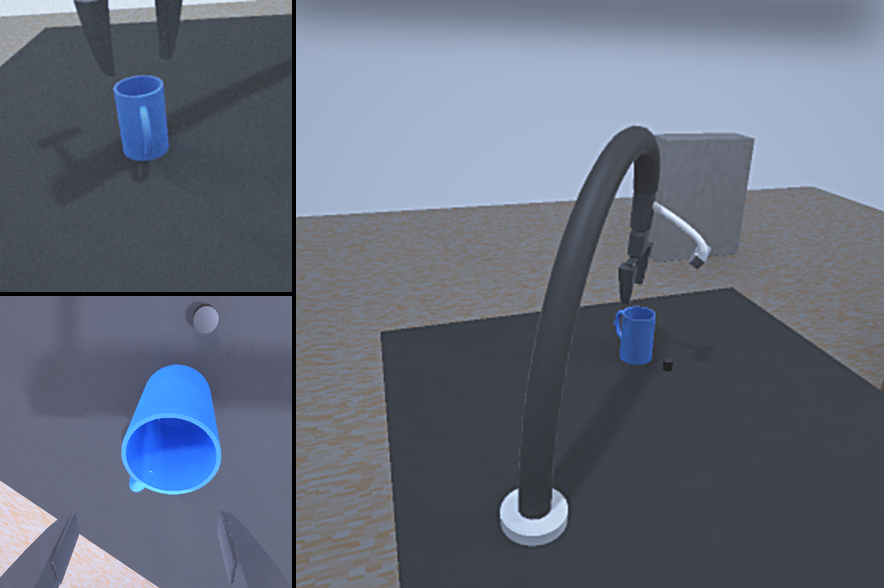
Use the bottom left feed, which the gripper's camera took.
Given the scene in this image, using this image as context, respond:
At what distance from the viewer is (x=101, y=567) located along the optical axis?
2214mm

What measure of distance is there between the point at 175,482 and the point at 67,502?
0.216m

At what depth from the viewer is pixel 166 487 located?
0.603 ft

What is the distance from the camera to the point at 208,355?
219 mm

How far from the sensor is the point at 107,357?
235 mm

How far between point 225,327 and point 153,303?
61 millimetres

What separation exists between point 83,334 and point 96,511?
23.1 cm

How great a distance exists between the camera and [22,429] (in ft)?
0.968

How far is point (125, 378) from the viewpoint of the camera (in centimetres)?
24.3

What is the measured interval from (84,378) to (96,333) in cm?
4.5

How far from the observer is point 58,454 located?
0.308 m

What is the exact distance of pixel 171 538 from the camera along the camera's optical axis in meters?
0.366

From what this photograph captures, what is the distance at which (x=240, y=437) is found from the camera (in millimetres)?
258

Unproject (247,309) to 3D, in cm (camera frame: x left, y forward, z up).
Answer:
(-8.1, 19.6, 10.6)

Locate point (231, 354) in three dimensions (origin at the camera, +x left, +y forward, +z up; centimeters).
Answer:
(-7.5, 21.6, 7.7)

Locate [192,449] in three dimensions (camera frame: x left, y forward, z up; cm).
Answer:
(-4.1, 21.5, -0.6)
